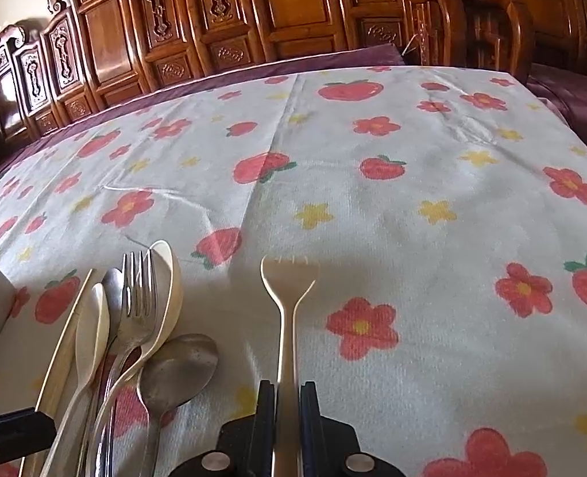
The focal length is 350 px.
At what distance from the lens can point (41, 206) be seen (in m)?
0.38

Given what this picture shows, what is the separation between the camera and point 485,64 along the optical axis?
645 mm

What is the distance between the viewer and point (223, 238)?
23.8cm

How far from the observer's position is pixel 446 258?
0.621ft

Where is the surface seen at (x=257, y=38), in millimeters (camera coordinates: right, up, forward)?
(-111, 670, 1033)

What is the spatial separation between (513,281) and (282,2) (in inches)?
44.38

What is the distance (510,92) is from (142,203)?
454 mm

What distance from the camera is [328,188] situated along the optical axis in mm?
257

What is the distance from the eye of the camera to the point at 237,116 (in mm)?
407

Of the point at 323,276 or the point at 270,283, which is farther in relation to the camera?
the point at 323,276

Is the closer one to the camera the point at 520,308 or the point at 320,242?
the point at 520,308

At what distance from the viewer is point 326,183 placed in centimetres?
26.3

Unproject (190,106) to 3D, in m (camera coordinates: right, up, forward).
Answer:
(-0.151, 0.205, 0.493)

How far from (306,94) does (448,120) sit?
0.18 meters

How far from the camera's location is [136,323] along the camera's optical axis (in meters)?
0.18

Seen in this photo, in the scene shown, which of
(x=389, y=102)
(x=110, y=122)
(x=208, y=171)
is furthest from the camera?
(x=110, y=122)

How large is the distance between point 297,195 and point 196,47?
3.576 ft

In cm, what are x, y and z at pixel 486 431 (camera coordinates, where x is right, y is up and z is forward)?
(8.2, -7.6, 11.6)

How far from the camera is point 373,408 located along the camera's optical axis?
0.444ft

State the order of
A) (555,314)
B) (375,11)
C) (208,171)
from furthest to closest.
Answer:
1. (375,11)
2. (208,171)
3. (555,314)

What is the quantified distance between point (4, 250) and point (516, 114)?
0.61 metres

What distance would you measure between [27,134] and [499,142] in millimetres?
1859
